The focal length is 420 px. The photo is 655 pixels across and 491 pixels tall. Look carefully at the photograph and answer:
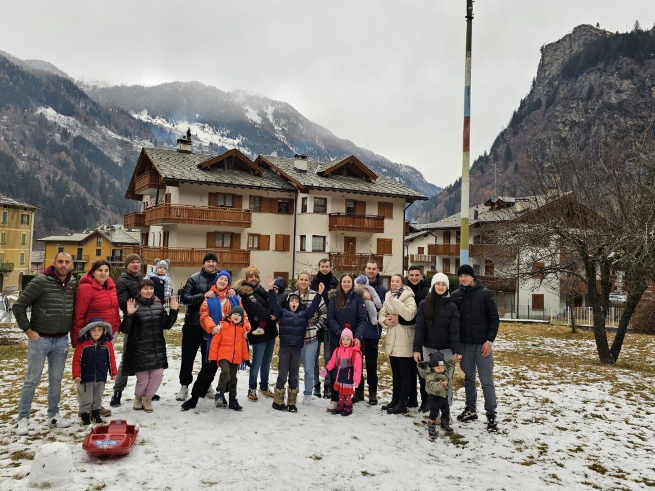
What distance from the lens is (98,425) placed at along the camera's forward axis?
219 inches

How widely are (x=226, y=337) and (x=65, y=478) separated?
2723mm

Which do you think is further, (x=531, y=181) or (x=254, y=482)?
(x=531, y=181)

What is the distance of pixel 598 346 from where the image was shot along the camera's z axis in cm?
1299

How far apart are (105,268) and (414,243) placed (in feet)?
170

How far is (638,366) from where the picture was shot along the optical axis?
12806 millimetres

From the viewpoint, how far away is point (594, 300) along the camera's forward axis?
13.3 metres

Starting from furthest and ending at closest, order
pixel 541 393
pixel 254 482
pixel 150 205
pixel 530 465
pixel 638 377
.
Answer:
pixel 150 205
pixel 638 377
pixel 541 393
pixel 530 465
pixel 254 482

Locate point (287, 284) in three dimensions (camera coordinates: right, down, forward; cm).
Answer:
(-321, 315, 3377)

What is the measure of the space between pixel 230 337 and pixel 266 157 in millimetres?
34011

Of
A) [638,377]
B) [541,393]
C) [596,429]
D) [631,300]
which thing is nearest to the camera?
[596,429]

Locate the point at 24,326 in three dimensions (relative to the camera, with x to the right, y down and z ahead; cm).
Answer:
(-381, 102, 523)

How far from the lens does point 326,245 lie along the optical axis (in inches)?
1375

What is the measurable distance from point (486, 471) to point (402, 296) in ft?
8.71

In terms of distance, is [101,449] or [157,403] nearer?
[101,449]

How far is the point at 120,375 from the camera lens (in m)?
6.65

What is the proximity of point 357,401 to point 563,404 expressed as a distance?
3.89m

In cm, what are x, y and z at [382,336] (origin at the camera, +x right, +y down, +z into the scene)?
(225, 378, 1765)

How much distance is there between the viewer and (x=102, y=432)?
4.82 m

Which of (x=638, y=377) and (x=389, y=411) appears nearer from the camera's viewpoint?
(x=389, y=411)

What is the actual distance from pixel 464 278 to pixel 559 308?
38403 mm

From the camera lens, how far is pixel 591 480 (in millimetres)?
4967

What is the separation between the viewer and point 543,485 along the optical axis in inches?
188
